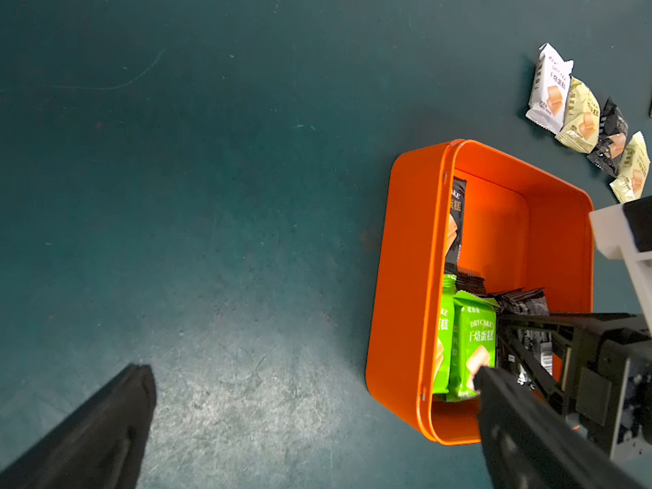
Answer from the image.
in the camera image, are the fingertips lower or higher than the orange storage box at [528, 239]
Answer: The fingertips are lower in the camera image.
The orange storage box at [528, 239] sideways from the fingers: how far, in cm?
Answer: To line the gripper up with the orange storage box at [528, 239], it needs to move 20.5 cm right.
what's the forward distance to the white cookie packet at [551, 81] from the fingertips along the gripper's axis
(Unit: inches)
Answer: The remaining forward travel before the fingers are even with the white cookie packet at [551, 81] is 12.2 in.
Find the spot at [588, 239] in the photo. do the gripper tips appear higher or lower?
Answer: The gripper tips are lower in the photo.
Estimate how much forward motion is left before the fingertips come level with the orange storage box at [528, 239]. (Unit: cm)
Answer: The fingertips would draw level with the orange storage box at [528, 239] after a forward move of 21.4 cm.
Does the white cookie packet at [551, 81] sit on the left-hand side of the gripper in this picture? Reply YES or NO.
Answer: NO.
